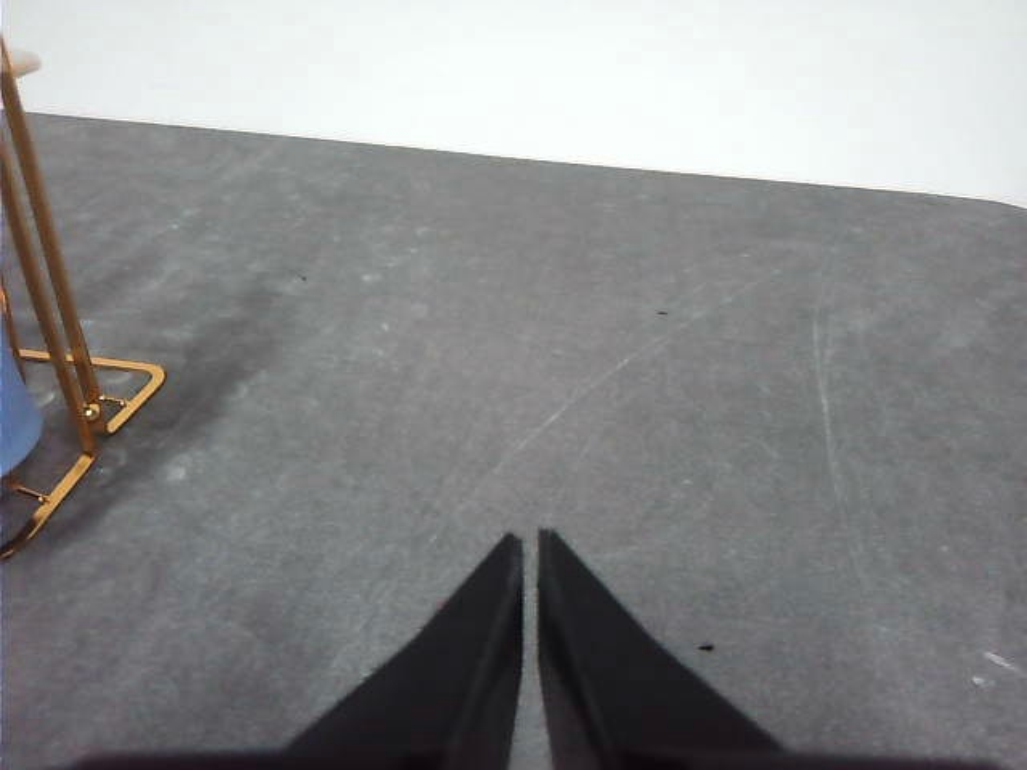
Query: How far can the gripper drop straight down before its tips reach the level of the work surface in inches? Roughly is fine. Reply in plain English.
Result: The drop is 5 inches.
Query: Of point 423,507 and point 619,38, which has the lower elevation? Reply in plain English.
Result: It's point 423,507.
